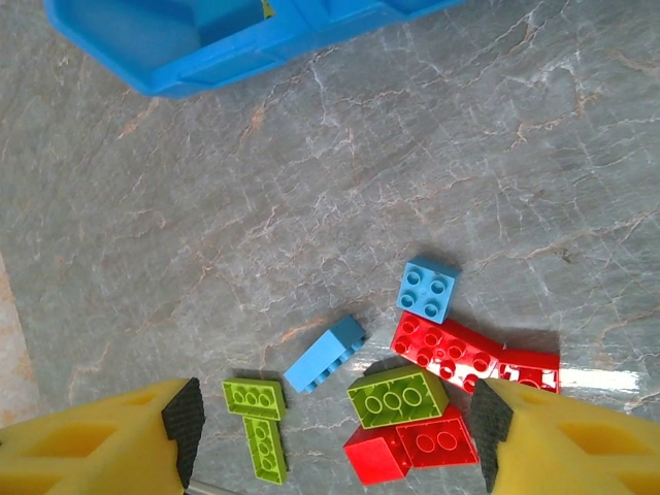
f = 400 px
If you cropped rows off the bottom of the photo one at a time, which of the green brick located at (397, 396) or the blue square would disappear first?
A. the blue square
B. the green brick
B. the green brick
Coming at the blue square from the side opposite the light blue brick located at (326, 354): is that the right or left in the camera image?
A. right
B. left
A. right
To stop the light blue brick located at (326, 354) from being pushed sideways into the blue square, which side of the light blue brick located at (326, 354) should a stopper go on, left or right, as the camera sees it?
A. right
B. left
A. right
